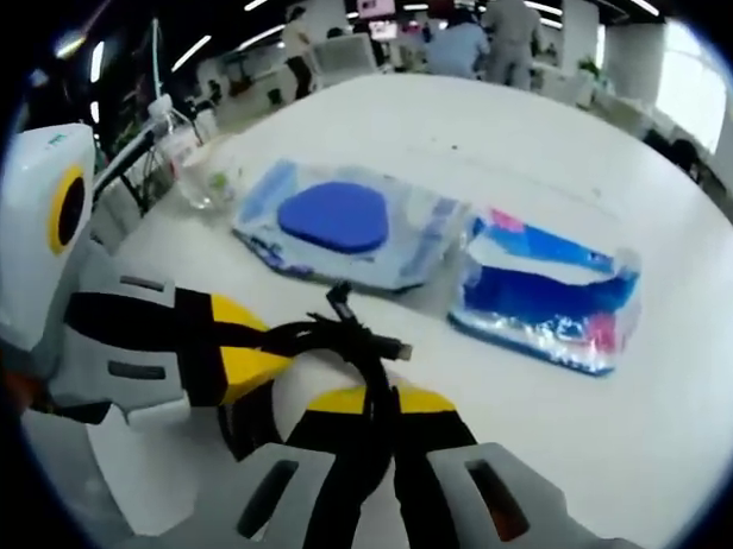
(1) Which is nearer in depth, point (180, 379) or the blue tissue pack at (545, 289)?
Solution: Point (180, 379)
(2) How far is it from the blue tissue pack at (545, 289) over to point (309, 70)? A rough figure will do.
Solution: 3367 mm
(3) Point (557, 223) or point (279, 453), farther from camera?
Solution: Point (557, 223)
